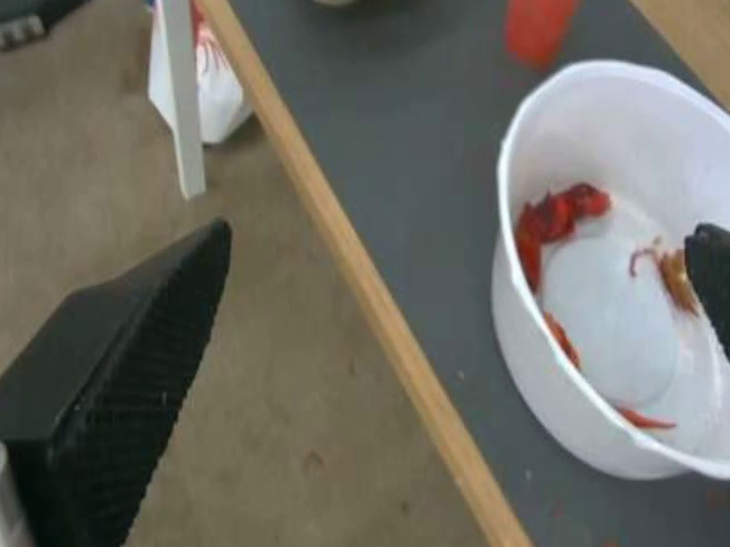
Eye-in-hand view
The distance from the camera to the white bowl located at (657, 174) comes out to 42.8 centimetres.
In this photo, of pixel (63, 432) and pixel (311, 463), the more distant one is pixel (311, 463).
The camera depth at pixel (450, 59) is 50.7 centimetres.
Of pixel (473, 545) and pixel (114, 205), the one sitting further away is pixel (114, 205).
